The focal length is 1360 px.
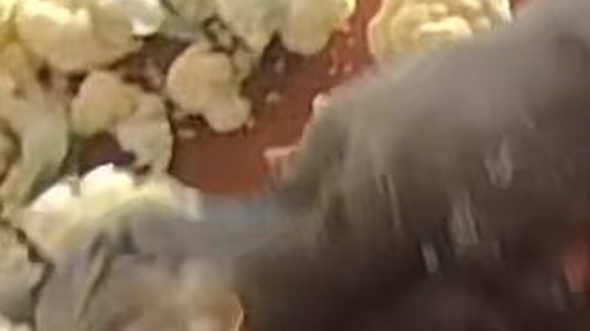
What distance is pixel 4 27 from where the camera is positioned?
0.458m

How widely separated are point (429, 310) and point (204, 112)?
164 millimetres

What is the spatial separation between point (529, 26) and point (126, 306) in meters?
0.112

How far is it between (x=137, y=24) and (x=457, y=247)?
0.606 ft

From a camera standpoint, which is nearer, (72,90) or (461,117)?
(461,117)

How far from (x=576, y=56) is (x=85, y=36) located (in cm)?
20.4

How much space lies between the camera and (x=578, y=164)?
312mm

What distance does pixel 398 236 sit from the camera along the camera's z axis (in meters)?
0.316

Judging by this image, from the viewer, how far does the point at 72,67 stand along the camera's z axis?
472 millimetres

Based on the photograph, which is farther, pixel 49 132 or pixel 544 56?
pixel 49 132

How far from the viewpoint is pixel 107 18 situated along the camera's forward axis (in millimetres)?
459

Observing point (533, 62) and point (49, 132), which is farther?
point (49, 132)

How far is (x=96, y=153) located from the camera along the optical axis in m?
0.465

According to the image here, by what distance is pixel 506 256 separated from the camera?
0.314m

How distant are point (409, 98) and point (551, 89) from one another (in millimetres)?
34

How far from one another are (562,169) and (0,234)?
0.217 m

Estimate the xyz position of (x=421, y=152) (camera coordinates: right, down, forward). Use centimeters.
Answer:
(2.9, -0.3, 31.5)

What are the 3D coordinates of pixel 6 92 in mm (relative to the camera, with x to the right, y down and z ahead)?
(-97, -25, 467)

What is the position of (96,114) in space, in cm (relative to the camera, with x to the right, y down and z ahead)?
(-6.7, -1.7, 46.8)

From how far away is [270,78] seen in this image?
1.563 ft

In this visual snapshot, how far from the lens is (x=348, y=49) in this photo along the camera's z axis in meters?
0.477
